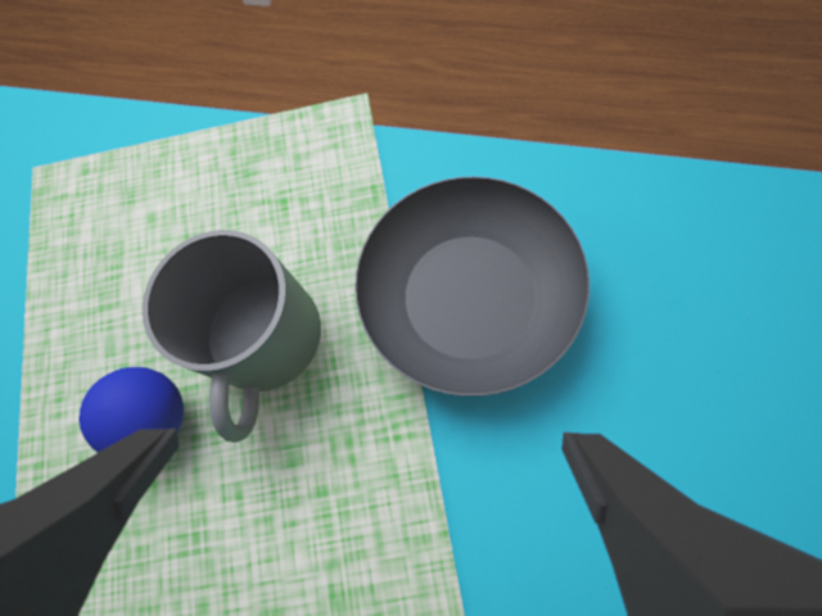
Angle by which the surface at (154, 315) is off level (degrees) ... 89
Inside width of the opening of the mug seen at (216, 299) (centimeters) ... 7
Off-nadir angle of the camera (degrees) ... 18
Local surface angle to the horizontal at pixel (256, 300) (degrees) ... 0
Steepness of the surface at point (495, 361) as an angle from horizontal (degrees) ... 30
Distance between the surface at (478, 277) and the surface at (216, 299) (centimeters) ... 18
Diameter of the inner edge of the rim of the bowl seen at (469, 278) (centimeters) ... 14
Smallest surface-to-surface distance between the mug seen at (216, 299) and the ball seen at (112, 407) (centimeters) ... 2
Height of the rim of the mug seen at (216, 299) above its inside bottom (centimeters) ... 7
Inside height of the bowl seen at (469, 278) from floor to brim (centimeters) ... 3
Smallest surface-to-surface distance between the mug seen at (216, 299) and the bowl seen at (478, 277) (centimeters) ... 3
